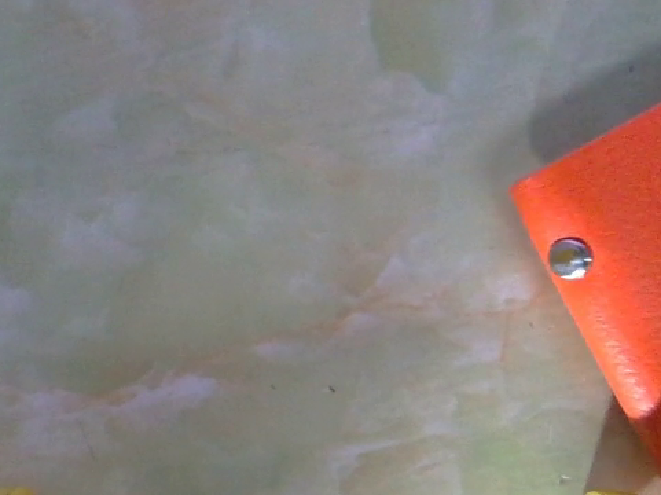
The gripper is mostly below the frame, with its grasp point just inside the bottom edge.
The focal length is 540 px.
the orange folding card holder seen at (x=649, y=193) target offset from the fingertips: 5 cm right, then 5 cm up, then 1 cm forward
